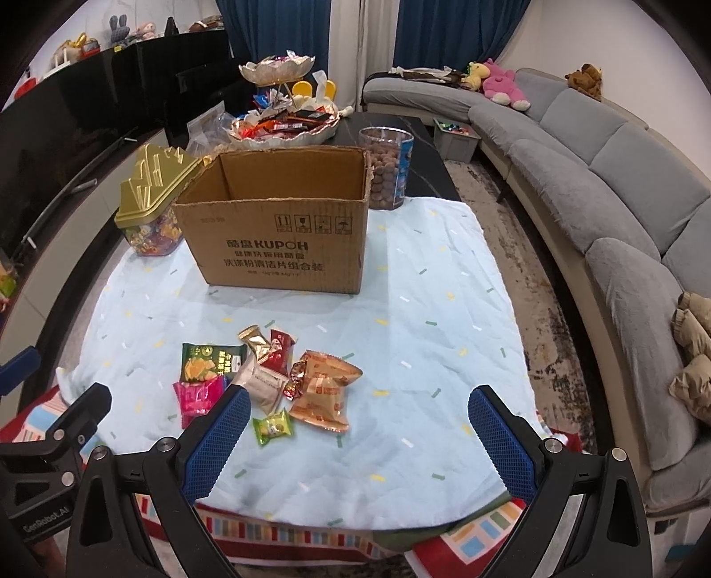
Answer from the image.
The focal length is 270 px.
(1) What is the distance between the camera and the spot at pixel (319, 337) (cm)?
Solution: 33.5 cm.
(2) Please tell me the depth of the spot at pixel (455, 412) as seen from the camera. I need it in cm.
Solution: 28.3 cm.
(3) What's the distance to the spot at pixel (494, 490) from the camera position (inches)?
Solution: 8.4 in.
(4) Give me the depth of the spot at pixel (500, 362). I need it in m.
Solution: 0.321 m.
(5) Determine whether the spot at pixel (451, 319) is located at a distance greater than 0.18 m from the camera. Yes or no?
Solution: Yes.
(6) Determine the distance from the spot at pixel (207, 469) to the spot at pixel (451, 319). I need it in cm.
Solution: 34.1 cm.
